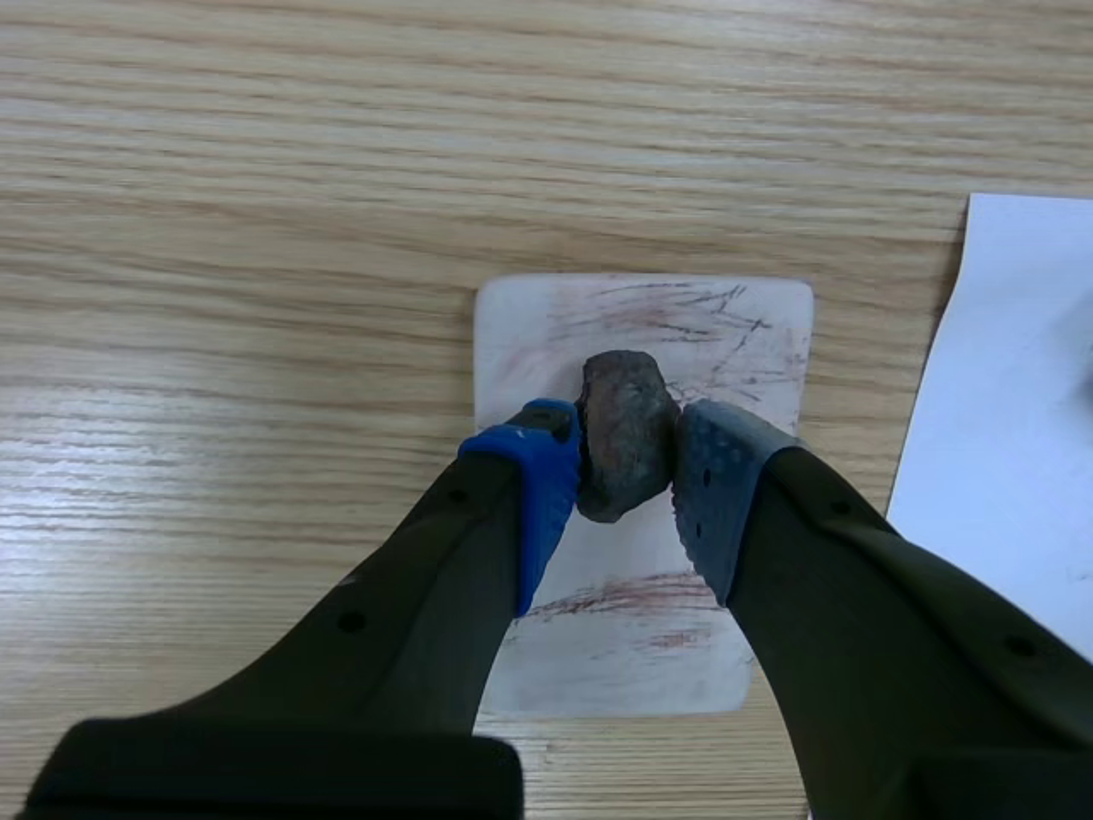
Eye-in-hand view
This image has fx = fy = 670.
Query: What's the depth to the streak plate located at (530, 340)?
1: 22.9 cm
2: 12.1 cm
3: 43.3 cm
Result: 2: 12.1 cm
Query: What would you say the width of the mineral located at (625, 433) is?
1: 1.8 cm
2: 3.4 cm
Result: 1: 1.8 cm
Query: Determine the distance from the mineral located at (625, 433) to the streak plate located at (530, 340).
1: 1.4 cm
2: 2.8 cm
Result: 2: 2.8 cm
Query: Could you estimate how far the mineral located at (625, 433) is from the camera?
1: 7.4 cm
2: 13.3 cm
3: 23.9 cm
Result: 2: 13.3 cm
